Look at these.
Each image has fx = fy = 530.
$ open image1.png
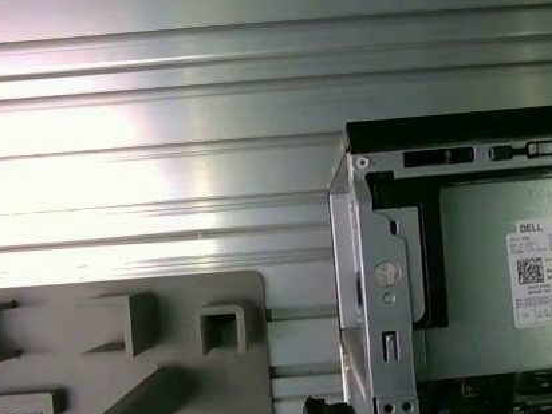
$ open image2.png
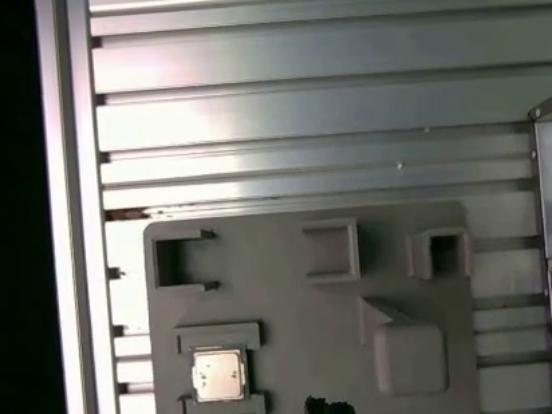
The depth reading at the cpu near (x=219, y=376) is 0.339m.
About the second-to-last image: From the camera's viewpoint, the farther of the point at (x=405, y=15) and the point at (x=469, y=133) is the point at (x=405, y=15).
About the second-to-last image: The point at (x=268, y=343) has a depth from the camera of 0.362m.
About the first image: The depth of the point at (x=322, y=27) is 0.377m.
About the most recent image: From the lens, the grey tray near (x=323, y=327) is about 0.350m away.
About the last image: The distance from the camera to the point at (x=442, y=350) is 0.210m.
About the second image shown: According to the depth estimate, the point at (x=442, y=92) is 0.365m from the camera.
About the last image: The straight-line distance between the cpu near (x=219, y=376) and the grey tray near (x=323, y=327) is 0.075m.
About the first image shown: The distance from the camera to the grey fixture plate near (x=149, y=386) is 0.307m.
